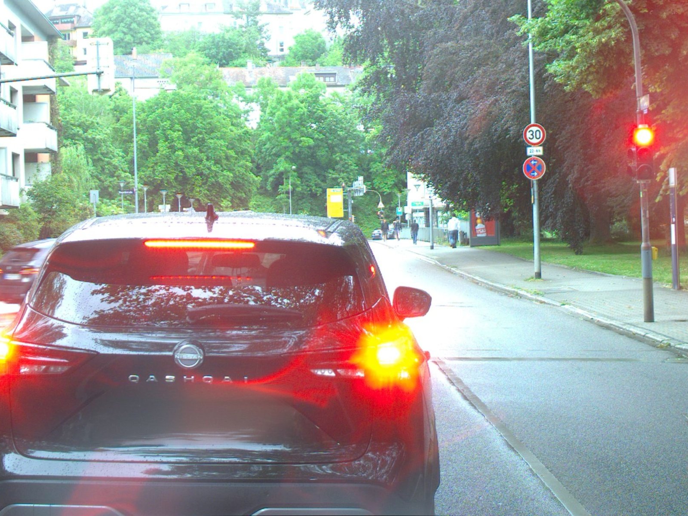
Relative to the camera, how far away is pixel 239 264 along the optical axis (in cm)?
521

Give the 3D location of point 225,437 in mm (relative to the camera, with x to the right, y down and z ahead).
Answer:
(-414, 623, 5132)

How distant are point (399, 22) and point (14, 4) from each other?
16.4 metres

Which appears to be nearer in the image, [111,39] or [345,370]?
[345,370]

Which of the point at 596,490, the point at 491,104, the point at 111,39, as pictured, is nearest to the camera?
the point at 596,490

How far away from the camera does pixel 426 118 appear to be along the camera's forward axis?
59.2 m

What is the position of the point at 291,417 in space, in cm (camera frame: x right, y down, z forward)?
(-18, 55, 515)

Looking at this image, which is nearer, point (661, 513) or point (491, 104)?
point (661, 513)

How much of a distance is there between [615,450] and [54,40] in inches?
2359

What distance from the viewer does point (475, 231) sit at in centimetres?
7958

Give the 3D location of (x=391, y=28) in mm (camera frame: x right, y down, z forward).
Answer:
(2176, -10373, 66959)

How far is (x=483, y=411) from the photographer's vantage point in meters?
12.8

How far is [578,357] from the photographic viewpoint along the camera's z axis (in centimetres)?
1832

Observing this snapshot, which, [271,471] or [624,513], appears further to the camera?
[624,513]

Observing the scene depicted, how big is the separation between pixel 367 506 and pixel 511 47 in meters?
45.3

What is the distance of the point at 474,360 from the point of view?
1755 cm

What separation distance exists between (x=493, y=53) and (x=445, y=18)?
50.1 feet

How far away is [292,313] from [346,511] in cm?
71

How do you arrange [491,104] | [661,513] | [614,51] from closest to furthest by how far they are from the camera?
[661,513] → [614,51] → [491,104]

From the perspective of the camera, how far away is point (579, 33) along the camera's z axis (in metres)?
34.1

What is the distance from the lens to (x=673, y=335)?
21023 millimetres

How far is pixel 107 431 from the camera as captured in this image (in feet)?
17.1

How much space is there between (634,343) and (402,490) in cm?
1560
